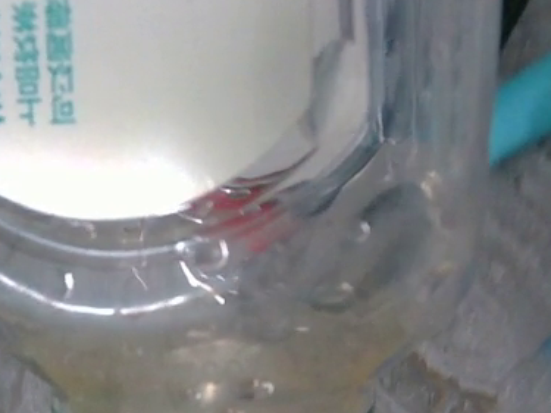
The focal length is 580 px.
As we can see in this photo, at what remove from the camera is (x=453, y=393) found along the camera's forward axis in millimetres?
265

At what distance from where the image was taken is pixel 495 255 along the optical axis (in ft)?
0.946

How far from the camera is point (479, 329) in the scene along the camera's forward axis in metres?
0.274

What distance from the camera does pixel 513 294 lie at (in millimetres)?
274

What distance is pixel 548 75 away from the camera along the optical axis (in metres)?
0.284

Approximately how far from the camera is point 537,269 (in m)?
0.273

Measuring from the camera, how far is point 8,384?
0.481 m

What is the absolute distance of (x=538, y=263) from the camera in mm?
275
